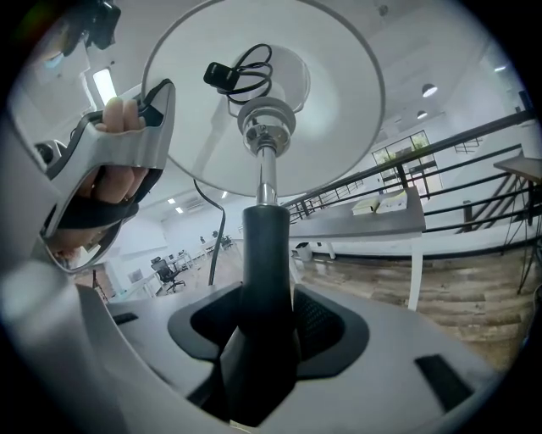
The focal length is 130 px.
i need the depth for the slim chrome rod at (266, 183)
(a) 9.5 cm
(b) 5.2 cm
(a) 9.5 cm
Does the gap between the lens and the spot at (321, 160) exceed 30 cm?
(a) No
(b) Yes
(a) No
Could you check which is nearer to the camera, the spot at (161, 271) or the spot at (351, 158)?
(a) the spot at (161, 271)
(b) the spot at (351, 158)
(b) the spot at (351, 158)
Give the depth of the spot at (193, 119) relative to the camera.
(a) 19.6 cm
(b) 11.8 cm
(b) 11.8 cm
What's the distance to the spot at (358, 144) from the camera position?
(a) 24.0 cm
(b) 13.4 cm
(b) 13.4 cm
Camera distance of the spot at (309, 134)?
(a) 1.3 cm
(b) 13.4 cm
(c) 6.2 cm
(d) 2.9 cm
(b) 13.4 cm
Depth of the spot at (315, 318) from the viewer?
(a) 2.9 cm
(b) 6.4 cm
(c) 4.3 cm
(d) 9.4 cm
(b) 6.4 cm
